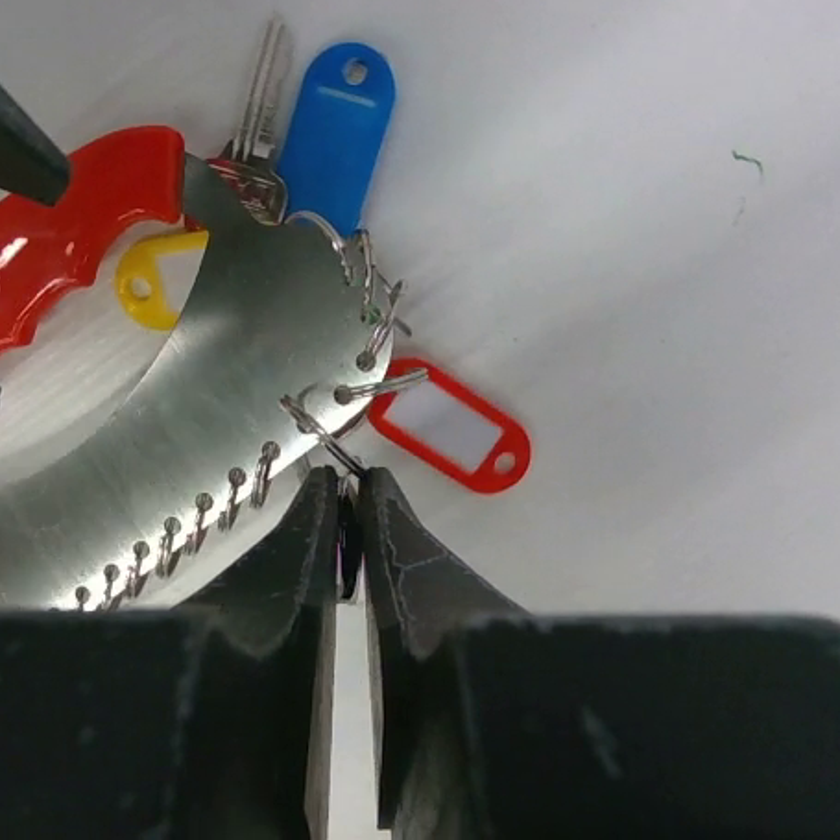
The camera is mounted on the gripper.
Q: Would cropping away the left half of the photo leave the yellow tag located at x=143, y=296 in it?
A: No.
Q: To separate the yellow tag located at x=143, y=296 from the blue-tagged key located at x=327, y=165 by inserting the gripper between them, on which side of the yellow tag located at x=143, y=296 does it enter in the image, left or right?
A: Right.
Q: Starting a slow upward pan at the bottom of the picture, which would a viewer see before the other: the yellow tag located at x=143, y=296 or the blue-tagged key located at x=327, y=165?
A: The yellow tag.
